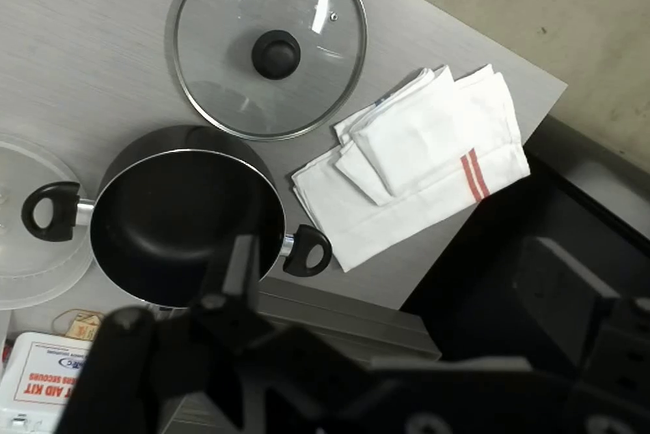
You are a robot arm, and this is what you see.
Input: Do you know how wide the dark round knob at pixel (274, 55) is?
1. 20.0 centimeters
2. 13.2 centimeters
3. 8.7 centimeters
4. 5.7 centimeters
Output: 4
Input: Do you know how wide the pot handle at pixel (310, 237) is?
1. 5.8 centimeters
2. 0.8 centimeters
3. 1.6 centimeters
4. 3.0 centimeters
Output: 1
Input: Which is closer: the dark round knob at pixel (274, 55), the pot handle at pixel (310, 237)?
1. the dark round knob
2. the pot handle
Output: 1
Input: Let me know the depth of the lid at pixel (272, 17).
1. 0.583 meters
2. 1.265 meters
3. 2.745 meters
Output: 1
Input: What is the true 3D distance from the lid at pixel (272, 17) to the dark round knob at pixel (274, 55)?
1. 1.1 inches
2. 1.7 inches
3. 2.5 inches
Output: 3
